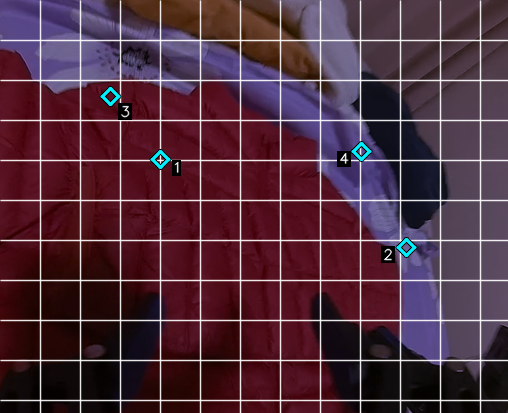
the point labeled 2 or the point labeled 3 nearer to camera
the point labeled 3

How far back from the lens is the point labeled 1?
about 0.209 m

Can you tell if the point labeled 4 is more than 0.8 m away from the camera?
nope

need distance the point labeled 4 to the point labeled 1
about 0.333 m

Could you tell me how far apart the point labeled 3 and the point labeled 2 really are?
about 0.565 m

